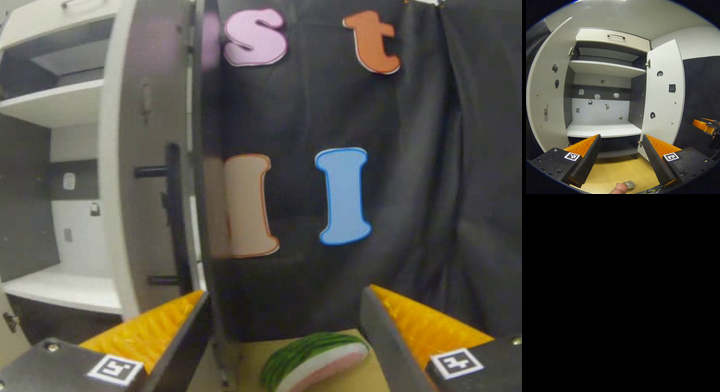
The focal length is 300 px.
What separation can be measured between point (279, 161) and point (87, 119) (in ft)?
1.761

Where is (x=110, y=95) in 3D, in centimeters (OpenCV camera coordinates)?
(-11.0, -7.8, 18.1)

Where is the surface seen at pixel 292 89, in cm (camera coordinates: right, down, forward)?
(8.7, -34.0, 78.5)

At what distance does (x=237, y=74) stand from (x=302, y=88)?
0.192m

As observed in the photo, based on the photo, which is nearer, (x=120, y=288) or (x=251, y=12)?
(x=120, y=288)

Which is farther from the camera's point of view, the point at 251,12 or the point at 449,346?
the point at 251,12

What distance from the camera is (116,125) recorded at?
0.184m

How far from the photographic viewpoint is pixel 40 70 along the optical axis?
56.8 cm

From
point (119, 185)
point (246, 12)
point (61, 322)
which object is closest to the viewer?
point (119, 185)

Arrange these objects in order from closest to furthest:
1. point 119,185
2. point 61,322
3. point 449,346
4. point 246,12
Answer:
point 449,346 < point 119,185 < point 61,322 < point 246,12

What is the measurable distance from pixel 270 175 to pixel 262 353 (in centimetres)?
59.2

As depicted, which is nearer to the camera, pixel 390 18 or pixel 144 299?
pixel 144 299

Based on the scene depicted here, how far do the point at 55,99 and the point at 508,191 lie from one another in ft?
3.861

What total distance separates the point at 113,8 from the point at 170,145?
47.4 cm

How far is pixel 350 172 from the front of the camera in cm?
81.5

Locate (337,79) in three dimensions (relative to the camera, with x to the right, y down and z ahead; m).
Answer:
(0.225, -0.392, 0.791)

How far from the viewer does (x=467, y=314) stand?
0.761 meters

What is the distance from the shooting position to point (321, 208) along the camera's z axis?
0.818 m

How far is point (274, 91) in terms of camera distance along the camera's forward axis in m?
0.783

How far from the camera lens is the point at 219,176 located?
2.122 ft

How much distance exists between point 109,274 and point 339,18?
1120mm

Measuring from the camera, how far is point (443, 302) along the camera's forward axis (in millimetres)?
862

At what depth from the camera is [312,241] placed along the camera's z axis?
32.46 inches
